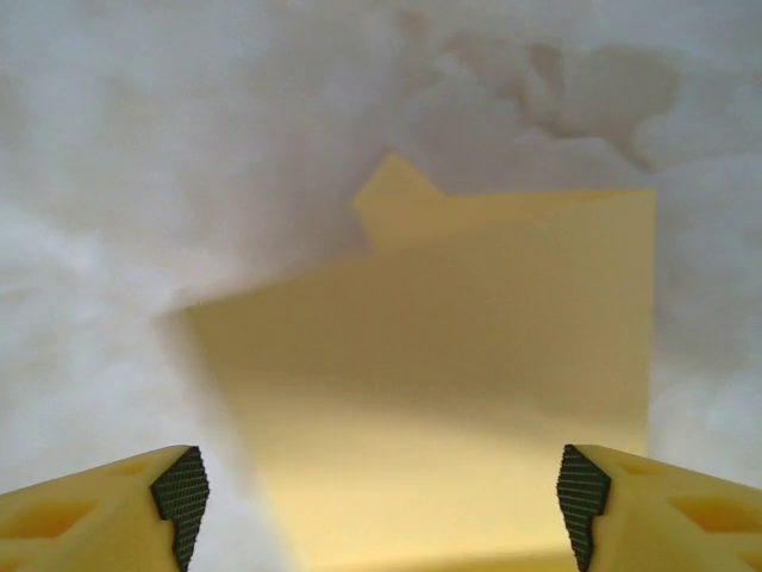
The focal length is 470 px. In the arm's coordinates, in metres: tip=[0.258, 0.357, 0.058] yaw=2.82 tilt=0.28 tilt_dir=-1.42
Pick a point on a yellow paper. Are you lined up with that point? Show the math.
Yellow paper: pixel (408, 386)
Going straight down, the gripper lands at: (403, 378)
Gap right in the picture ≈ 0.001 m
Gap up in the picture ≈ -0.003 m
Picture right, in the arm's axes = (cos(yaw), sin(yaw)) = (cos(2.82), sin(2.82)) = (-0.949, 0.316)
Picture up, in the arm's axes = (-sin(yaw), cos(yaw)) = (-0.316, -0.949)
Move = gap right · picture right + gap up · picture up = 0.001 · (-0.949, 0.316) + (-0.003) · (-0.316, -0.949) = (0.000, 0.003) m
Target = tip + move = (0.258, 0.357) + (0.000, 0.003) = (0.258, 0.360) m
Length of the move = √(0.000² + 0.003²) = 0.003 m
Lined up (within 0.02 m)? 0.003 < 0.02, so yes
